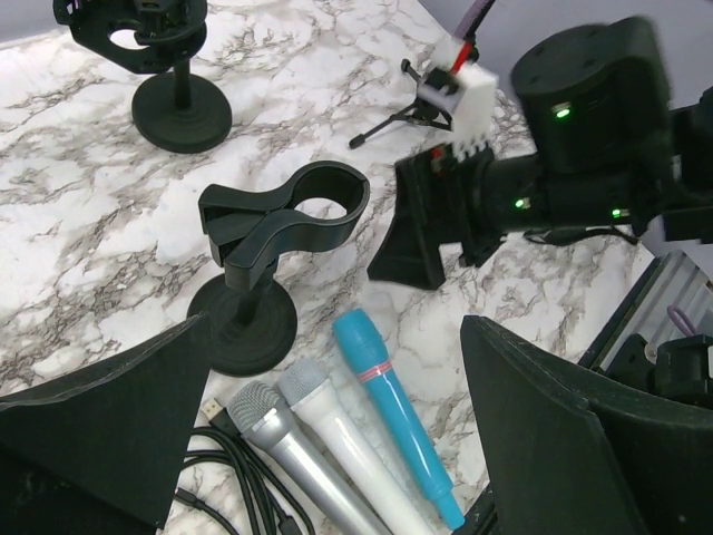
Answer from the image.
Please check if the fingers are aligned to the stand near (251, 229) within 4 cm.

no

How far the fingers are from the silver microphone near (261, 412) (cm)?

26.4 cm

Would you say the white microphone near (305, 385) is left or right of the gripper?

left

The stand near (251, 229) — how far ahead of the fingertips along the approach axis (cm)?

8.8 cm

would 20 cm of forward travel leave the gripper short of the white microphone near (305, 385)

no

What's the forward offset of the teal microphone near (360, 340) from the fingertips along the tool axis (cm)?

14.7 cm

I need to line up with the teal microphone near (360, 340). How far sideways (cm)?

right: 0.7 cm

